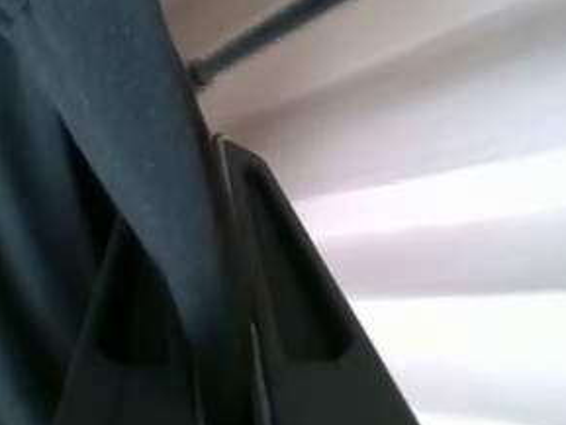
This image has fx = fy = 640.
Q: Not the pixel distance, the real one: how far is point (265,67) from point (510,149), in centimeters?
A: 35.8 centimeters
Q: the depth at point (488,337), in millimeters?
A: 765 millimeters
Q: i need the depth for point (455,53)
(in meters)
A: 0.667 meters
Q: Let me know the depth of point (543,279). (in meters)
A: 0.680 meters
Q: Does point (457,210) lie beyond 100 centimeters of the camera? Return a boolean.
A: false
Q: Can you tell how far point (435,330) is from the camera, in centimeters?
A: 81.6 centimeters
